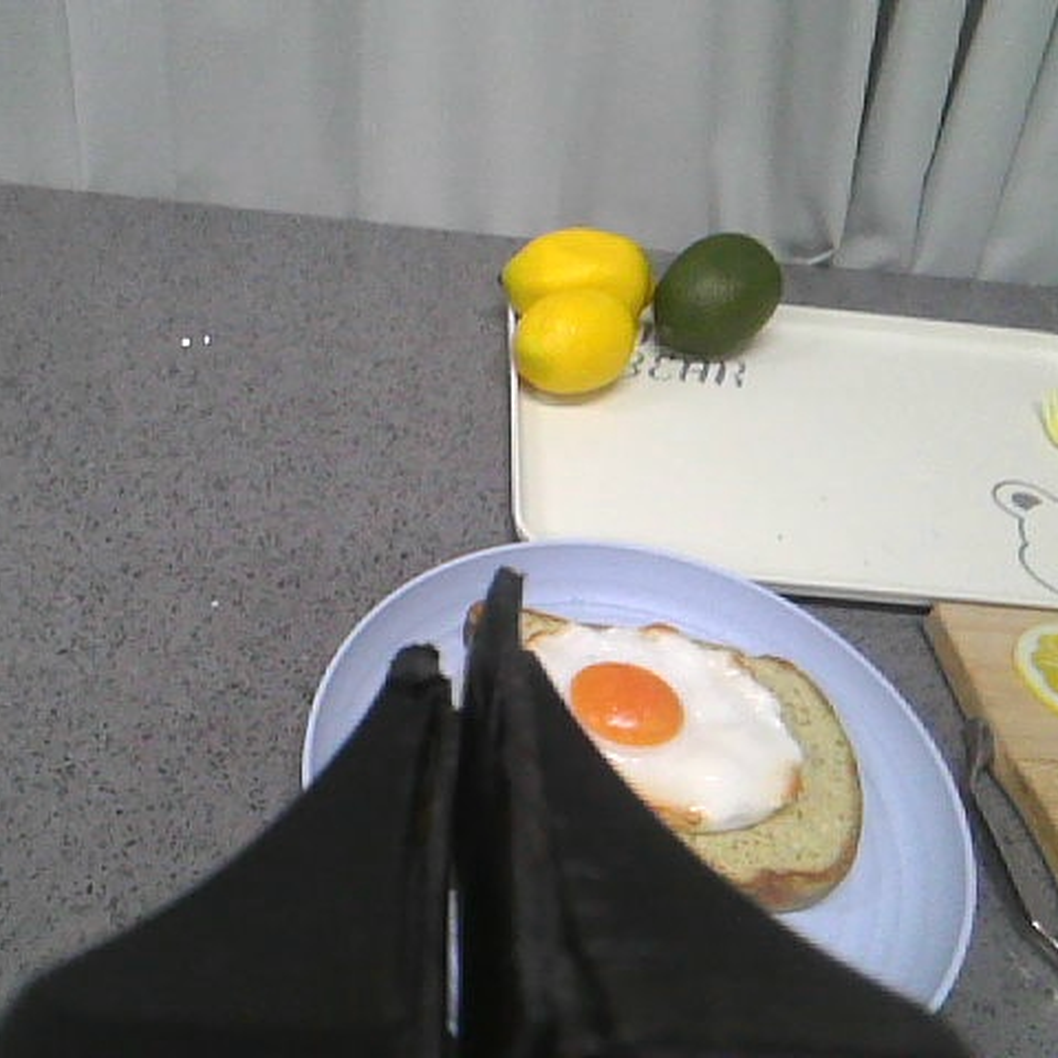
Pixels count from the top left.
The green avocado seen at (713, 298) measures 0.08 meters across.
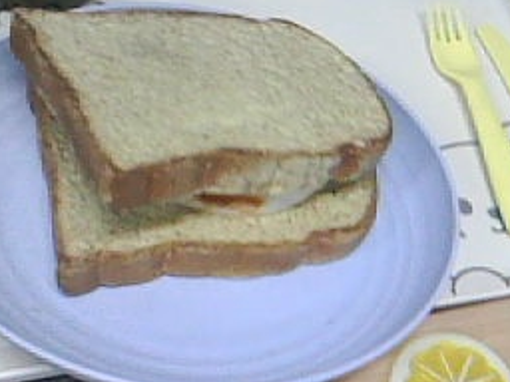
The sandwich seen at (214, 144) measures 0.15 meters across.
